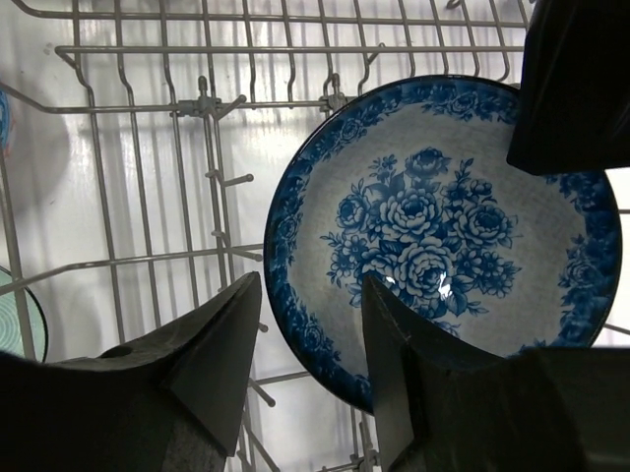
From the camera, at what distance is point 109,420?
0.170 feet

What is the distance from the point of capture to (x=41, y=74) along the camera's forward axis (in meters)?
0.29

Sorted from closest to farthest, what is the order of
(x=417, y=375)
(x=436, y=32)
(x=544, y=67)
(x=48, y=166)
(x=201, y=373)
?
(x=417, y=375) → (x=201, y=373) → (x=544, y=67) → (x=48, y=166) → (x=436, y=32)

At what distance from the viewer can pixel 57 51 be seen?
0.775ft

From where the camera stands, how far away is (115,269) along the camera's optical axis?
30.6 centimetres

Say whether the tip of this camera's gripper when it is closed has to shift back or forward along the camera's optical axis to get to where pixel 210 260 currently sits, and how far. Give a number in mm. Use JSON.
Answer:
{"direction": "forward", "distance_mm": 174}

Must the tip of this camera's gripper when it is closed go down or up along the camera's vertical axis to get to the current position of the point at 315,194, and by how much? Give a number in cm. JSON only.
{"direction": "up", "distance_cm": 3.4}

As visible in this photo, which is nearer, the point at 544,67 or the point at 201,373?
the point at 201,373

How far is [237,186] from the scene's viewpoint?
327 millimetres

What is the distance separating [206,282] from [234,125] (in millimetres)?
134

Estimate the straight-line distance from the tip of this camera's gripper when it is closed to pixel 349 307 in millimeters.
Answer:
27

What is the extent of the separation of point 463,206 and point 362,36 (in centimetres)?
23.7

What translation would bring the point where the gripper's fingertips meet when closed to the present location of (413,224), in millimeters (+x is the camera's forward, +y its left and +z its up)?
(20, -45, 23)

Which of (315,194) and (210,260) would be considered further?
(210,260)

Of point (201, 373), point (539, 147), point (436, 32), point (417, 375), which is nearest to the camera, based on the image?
point (417, 375)

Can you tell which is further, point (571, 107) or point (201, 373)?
point (571, 107)

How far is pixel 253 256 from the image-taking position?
324mm

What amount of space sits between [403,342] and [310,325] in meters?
0.07

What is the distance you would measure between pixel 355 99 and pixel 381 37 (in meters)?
0.25

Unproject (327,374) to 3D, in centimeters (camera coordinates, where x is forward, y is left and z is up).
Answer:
(14.2, -0.2, -5.1)

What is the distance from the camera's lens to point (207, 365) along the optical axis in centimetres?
8.2

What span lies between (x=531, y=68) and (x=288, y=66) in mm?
260

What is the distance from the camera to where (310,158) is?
0.455 ft

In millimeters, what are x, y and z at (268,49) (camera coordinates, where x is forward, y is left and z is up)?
(296, 42, 142)

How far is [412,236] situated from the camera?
17.0cm

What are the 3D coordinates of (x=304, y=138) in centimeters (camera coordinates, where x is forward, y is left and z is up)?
(33.8, 1.6, 8.4)
